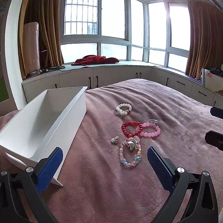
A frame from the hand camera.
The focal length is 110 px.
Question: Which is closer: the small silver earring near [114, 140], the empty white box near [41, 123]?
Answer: Looks like the small silver earring.

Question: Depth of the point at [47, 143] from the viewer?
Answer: 13.8 centimetres from the camera.

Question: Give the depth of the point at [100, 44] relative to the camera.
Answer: Looks like 149.2 centimetres.

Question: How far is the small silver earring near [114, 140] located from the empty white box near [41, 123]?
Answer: Straight line: 26.7 centimetres.

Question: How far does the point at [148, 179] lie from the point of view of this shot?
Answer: Its depth is about 17.0 centimetres.

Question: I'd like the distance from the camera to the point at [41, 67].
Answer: About 98.0 centimetres.

